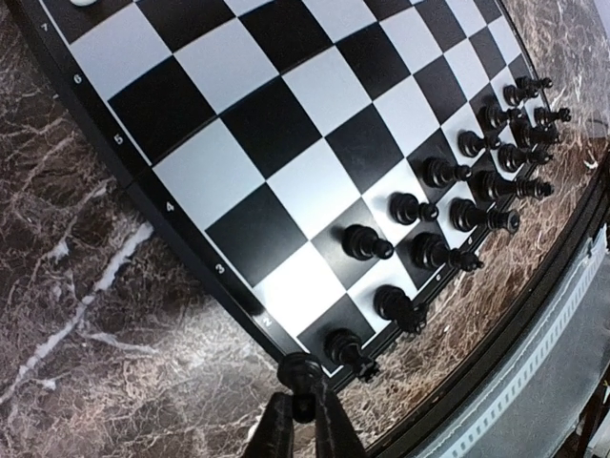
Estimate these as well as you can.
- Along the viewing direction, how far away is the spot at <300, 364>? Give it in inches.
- 4.0 in
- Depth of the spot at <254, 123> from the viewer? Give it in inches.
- 4.9 in
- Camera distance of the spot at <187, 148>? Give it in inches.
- 4.6 in
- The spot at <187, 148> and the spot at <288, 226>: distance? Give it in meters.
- 0.052 m
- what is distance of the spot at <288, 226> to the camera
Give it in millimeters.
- 136 mm
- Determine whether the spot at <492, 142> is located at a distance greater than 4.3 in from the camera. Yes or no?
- yes
